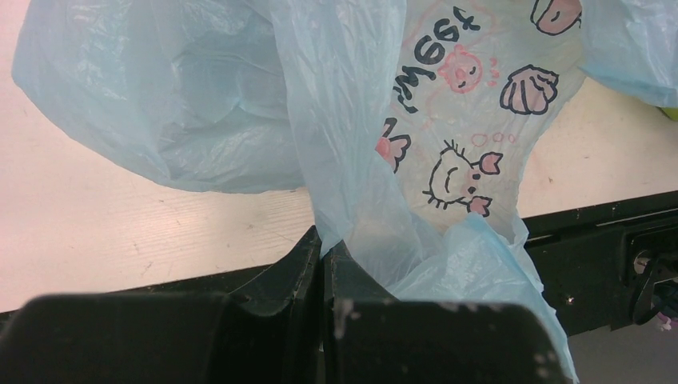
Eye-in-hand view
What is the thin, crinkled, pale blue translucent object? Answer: a plastic bag
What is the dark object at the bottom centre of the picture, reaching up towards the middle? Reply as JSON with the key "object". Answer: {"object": "gripper"}
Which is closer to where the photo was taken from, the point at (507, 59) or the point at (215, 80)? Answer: point at (215, 80)
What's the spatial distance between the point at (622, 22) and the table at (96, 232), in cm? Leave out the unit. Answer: 38.0
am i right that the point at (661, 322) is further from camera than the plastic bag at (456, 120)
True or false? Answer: true
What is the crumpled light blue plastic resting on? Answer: It is resting on a pale tabletop with a dark edge.
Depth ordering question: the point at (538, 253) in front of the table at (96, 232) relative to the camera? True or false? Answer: false
